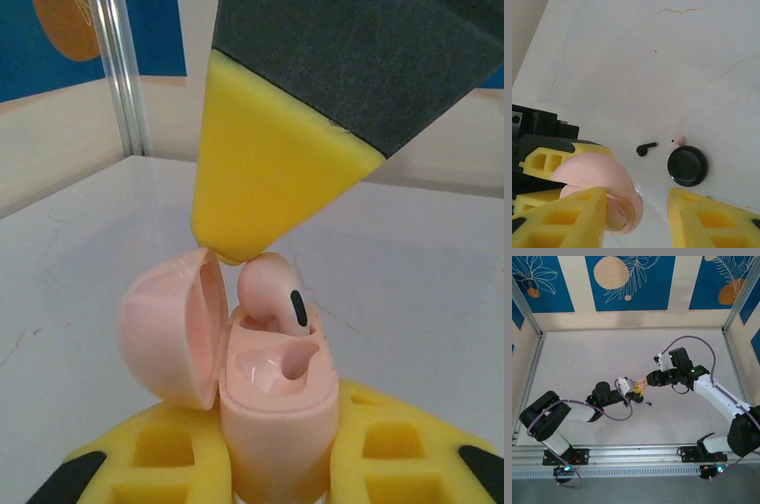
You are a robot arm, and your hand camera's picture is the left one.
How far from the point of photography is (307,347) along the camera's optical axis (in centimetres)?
8.1

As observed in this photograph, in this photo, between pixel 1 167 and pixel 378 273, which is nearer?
pixel 378 273

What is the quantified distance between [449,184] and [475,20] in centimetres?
58.1

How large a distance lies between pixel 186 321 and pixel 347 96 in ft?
0.15

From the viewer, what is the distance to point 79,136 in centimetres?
68.3

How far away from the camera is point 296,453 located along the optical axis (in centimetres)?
6.4

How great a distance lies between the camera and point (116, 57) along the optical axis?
70.6 cm

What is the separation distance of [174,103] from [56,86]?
0.610 ft

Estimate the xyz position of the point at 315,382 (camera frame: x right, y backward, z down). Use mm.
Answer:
(11, -69, 22)

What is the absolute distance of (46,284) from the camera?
16.31 inches

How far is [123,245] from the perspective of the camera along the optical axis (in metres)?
0.47

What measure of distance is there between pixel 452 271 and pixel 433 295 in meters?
0.05

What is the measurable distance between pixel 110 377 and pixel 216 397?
260 mm

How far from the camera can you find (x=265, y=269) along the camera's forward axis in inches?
3.44

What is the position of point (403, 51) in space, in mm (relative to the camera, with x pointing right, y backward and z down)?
(27, -70, -35)

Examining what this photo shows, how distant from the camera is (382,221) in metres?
0.49

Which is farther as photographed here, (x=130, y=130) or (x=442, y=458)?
(x=130, y=130)

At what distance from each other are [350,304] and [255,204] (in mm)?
298

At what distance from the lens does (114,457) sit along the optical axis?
0.210 feet

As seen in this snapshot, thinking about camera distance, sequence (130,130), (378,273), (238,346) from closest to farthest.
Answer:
(238,346), (378,273), (130,130)

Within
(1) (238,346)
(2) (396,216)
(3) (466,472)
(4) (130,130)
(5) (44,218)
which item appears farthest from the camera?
(4) (130,130)

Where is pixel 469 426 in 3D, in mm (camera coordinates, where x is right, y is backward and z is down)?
(136, -250, 109)

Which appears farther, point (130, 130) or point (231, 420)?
point (130, 130)
